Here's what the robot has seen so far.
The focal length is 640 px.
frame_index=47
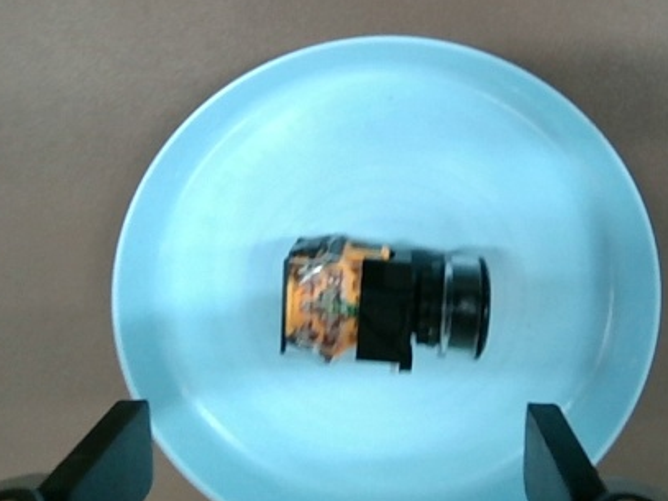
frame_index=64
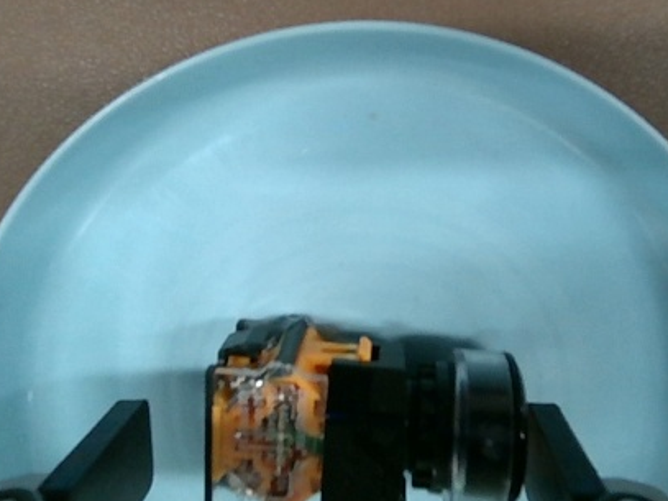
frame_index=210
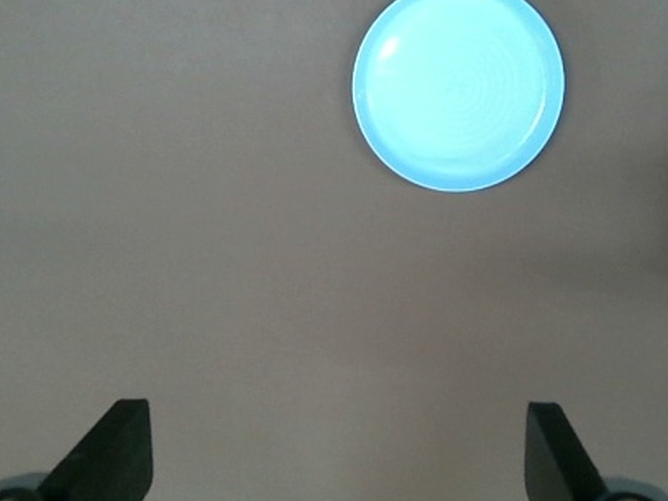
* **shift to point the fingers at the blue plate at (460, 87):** 8.4 cm to the right / 12.5 cm up
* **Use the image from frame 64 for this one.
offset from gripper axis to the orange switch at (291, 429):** 0.8 cm to the left / 1.7 cm up
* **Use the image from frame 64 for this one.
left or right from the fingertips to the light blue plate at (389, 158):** right
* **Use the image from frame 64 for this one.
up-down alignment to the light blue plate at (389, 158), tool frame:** 7.3 cm up
